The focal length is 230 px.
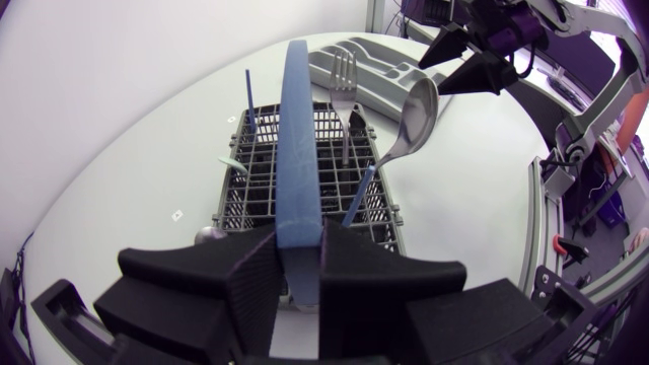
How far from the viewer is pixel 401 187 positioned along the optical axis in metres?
0.340

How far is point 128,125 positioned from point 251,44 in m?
0.488

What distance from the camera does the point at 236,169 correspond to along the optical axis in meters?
0.217

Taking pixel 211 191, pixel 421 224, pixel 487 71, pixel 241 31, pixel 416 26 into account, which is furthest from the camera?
pixel 416 26

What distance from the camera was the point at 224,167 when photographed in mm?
372

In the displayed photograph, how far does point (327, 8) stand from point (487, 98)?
79.7cm

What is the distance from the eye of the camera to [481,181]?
34.1 cm

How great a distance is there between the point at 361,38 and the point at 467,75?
524mm

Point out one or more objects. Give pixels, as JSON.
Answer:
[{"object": "blue-handled utensil", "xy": [360, 193]}, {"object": "large spoon", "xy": [416, 116]}, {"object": "fork", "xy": [345, 82]}, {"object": "thin blue stick", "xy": [249, 96]}]

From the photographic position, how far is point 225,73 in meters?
0.610

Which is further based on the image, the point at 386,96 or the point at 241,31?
the point at 241,31

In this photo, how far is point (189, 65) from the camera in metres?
0.556

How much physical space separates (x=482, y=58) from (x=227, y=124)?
0.454m

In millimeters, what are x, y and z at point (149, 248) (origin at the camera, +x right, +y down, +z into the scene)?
(-254, 128, 269)

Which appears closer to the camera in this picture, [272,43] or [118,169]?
[118,169]

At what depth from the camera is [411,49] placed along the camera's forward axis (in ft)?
2.450

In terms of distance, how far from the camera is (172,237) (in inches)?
11.18

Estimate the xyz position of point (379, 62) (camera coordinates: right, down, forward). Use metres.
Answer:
(0.183, -0.291, 0.585)
